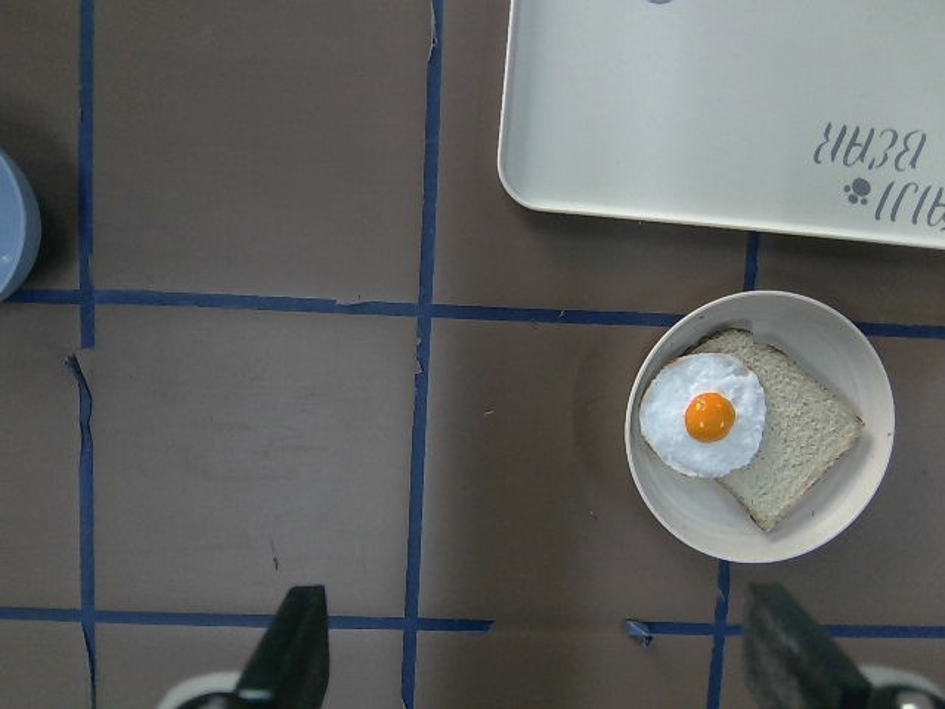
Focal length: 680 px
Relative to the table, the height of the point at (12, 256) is 27 millimeters.
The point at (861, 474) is 18 millimeters above the table.
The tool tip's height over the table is 350 millimeters.
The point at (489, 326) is 0 millimeters above the table.
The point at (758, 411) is 27 millimeters above the table.
